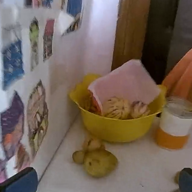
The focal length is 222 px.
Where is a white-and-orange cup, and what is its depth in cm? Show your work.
Position in the image: (175, 126)
Edges: (165, 148), (184, 100)
Span in pixels = √((184 - 165)² + (148 - 100)²) = 52 px
Actual span ≈ 12.1 cm
Depth = focal length × actual span / span in pixels = 222 × 12.1 / 52 = 51.7 cm
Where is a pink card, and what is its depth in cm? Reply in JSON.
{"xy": [125, 85], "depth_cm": 48.3}
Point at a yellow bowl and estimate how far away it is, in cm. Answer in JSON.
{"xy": [115, 129], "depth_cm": 45.4}
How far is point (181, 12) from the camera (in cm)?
67.6
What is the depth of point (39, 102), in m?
0.316
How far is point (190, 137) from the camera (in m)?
0.566
